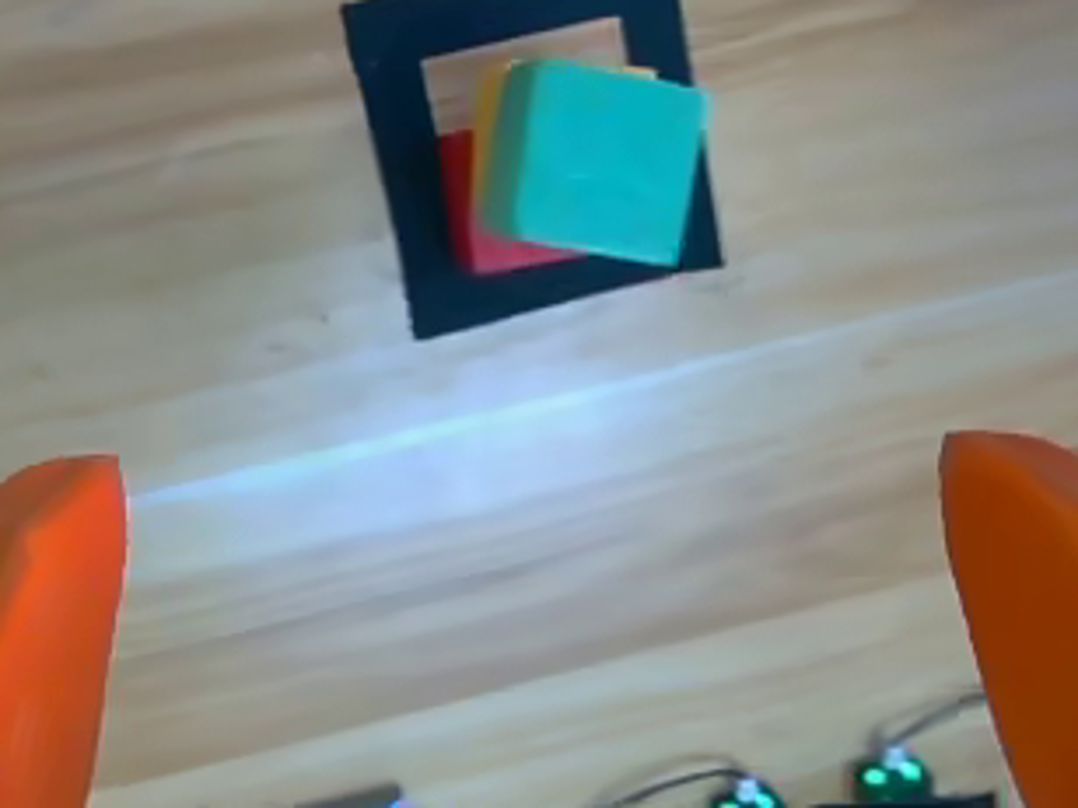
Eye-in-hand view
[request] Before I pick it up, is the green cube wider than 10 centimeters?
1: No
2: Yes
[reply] 1
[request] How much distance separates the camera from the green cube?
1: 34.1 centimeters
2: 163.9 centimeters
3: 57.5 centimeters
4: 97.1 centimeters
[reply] 1
